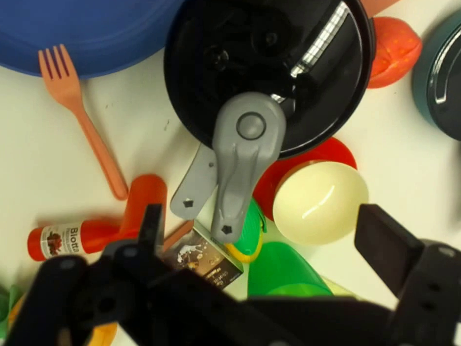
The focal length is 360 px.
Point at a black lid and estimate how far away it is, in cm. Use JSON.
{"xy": [281, 44], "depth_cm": 20.8}
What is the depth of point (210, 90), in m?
0.226
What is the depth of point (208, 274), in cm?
34.3
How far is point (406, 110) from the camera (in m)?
0.317
